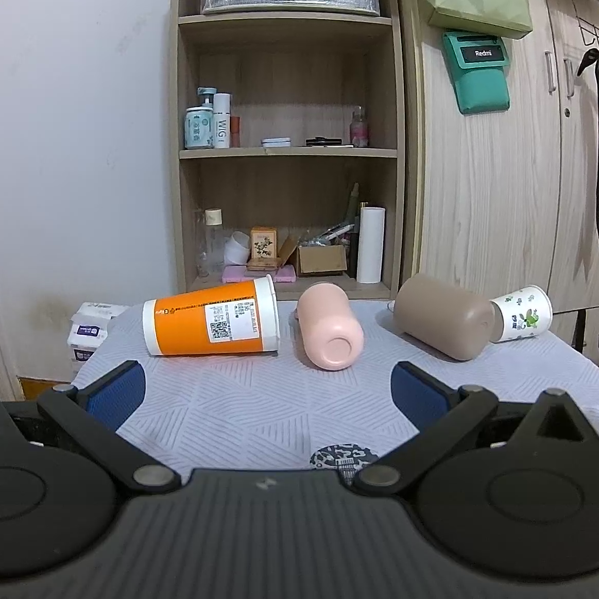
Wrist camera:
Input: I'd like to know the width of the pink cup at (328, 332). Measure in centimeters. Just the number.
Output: 6.0
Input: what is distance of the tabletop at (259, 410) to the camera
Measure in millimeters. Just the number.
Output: 314
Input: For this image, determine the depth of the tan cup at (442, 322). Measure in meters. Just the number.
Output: 0.378
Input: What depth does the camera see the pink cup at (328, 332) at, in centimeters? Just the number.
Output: 35.9
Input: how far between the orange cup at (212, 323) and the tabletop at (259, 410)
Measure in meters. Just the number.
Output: 0.102
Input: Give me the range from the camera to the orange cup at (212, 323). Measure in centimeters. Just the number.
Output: 37.5
